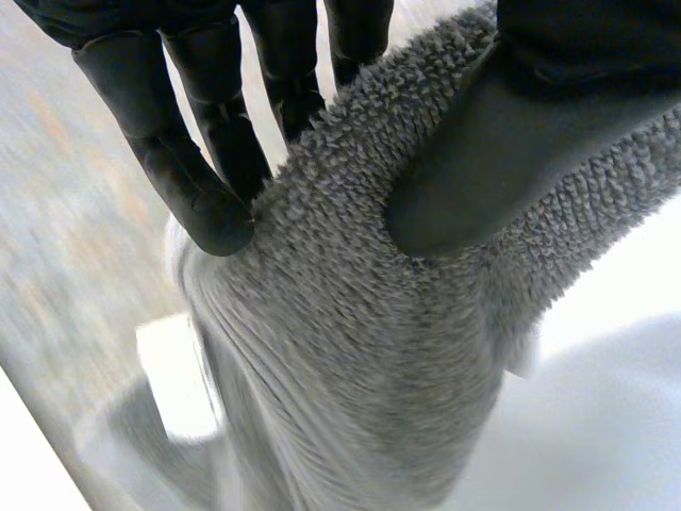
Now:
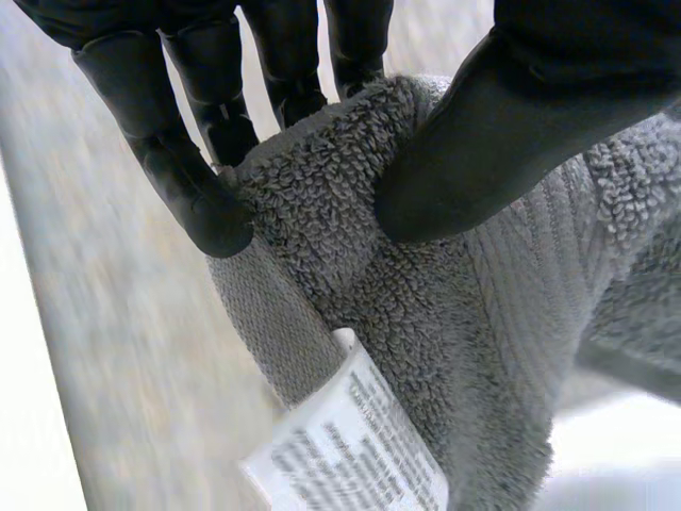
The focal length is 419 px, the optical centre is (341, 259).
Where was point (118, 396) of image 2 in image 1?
[85, 397]
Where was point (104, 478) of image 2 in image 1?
[92, 468]
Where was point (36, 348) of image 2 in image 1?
out of view
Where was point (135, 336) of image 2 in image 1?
[86, 343]
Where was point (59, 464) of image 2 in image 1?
[46, 466]
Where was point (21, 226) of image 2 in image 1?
out of view
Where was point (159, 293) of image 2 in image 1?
[96, 300]
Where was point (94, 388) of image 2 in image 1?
[60, 396]
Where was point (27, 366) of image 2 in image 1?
out of view
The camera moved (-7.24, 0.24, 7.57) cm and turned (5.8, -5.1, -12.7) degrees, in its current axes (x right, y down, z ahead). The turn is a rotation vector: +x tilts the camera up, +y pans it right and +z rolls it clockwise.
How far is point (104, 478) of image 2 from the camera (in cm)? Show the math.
In image 1: (92, 468)
Lens distortion: small
With the camera's turn undone = (92, 468) rotated by (-5.8, 5.1, 12.7) degrees = (86, 453)
Shift in y = 453 - 478 = -25 px
Pixels from centre = 453 - 259 = 194 px
Depth = (focal length · move down - pixels from centre · move ahead) / shift = (419 · 0.24 - 194 · 7.57) / (-25) = (100.56 - 1468.58) / (-25) = -1368.02 / (-25) = 54.7 cm
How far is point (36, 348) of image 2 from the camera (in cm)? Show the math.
In image 1: out of view, so can't triangulate
Depth by eye ≈ 54.1 cm
